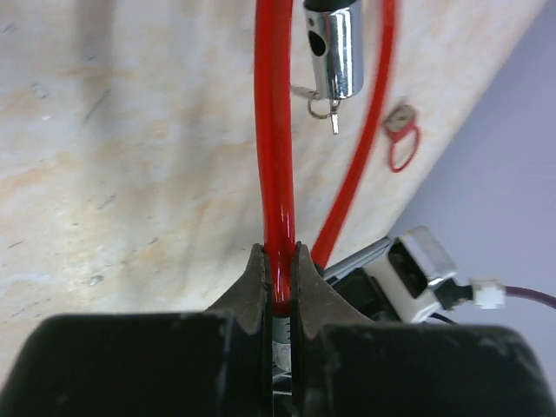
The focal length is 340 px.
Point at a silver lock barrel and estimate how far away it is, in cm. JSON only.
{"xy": [333, 21], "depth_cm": 12.0}
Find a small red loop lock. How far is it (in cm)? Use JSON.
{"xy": [398, 125], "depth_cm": 35.6}
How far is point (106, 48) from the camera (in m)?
0.14
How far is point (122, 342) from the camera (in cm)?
3.3
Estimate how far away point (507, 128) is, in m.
0.58
